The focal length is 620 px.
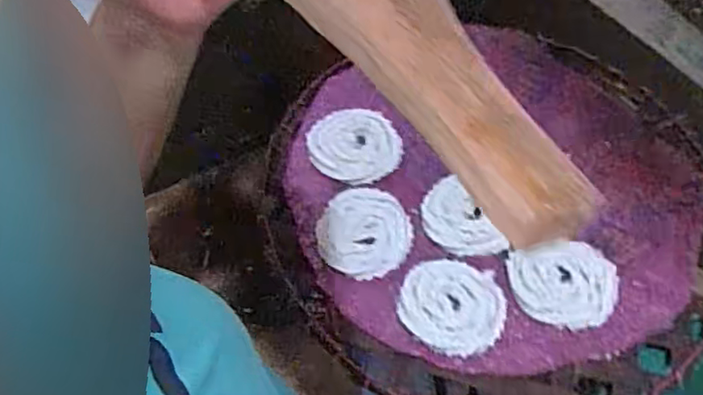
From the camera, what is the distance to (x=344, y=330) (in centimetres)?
45.2

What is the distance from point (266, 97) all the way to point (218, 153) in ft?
0.247

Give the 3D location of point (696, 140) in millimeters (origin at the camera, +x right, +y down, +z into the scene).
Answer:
(317, -52, 572)

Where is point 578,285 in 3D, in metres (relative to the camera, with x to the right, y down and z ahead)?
(0.173, 0.067, 0.474)

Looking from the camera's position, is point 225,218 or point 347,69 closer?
point 225,218

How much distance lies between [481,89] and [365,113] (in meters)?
0.401

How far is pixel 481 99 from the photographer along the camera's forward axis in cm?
16.2

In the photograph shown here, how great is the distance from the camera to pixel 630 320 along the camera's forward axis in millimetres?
463

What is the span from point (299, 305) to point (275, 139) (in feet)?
0.518

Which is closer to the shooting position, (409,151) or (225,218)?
(225,218)

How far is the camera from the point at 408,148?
55.9 centimetres

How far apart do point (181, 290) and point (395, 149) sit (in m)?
0.237

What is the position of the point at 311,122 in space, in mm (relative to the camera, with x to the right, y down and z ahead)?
(-36, -68, 563)

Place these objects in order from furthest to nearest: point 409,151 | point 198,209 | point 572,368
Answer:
point 409,151 → point 198,209 → point 572,368

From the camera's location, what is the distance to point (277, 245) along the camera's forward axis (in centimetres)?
48.6

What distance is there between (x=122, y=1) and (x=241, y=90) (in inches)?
9.64

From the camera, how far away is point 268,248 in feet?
1.583

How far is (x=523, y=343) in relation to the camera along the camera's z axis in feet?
1.482

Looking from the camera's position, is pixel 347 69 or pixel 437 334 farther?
pixel 347 69

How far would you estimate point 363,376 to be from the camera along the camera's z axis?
1.423 feet

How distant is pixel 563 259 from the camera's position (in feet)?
1.584

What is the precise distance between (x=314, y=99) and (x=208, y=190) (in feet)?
0.457

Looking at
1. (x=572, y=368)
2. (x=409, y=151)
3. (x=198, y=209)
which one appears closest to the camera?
(x=572, y=368)
